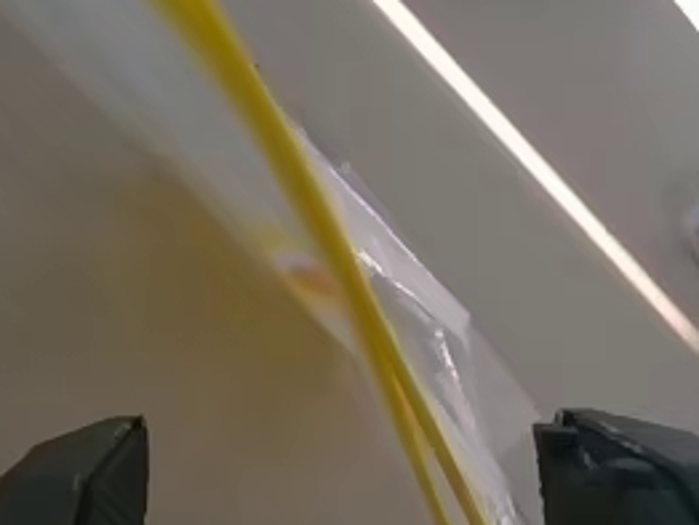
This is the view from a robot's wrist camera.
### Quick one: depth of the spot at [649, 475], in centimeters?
Approximately 7.9 cm.

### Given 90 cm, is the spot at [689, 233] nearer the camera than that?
Yes.

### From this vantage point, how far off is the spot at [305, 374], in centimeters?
Approximately 21.1 cm.

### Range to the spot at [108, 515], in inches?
Approximately 3.3 in.

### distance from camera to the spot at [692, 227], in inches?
Approximately 15.6 in.

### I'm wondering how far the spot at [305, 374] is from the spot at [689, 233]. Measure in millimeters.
Approximately 231 mm.

